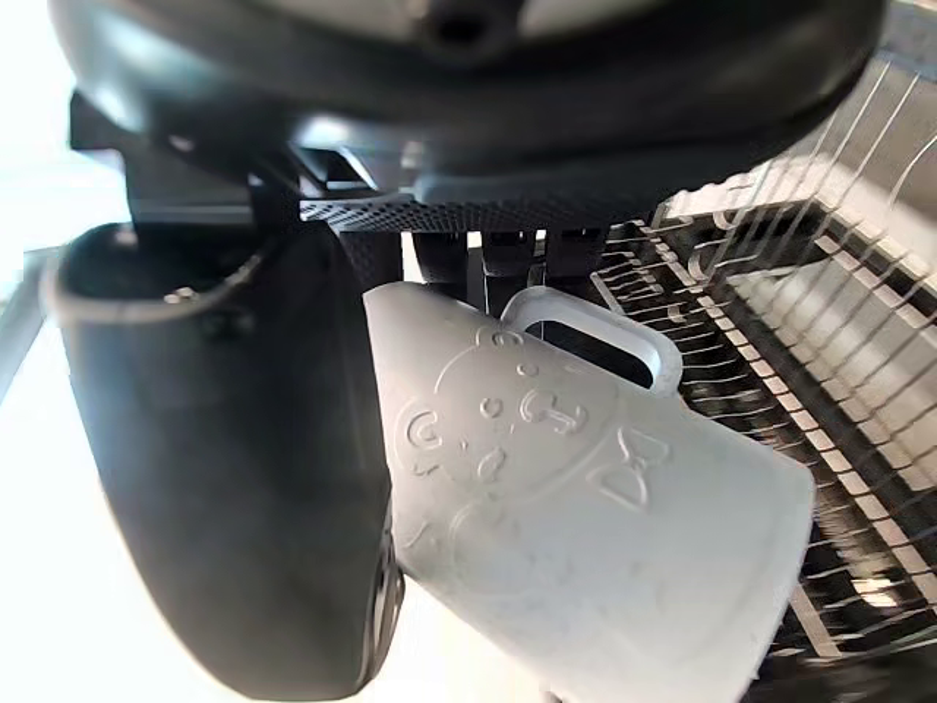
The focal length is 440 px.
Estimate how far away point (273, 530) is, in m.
0.055
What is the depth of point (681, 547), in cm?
7.0
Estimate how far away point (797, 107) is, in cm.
4.6
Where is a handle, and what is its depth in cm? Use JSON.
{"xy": [538, 303], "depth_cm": 12.7}
